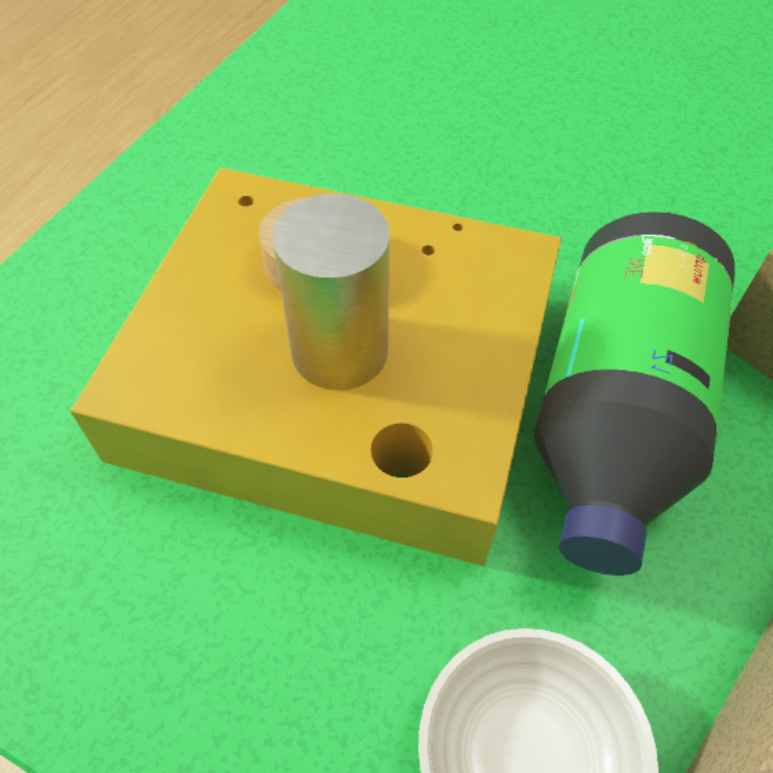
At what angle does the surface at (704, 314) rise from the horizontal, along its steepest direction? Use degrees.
31
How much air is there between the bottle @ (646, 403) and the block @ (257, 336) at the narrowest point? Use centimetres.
0.7
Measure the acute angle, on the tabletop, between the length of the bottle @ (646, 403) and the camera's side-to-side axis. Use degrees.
71
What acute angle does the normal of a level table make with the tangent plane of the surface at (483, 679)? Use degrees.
45
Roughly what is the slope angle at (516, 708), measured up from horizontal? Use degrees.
0
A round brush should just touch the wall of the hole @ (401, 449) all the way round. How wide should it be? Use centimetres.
2.4
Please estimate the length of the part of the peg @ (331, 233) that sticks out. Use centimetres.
6.8
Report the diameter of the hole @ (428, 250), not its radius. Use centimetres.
0.6
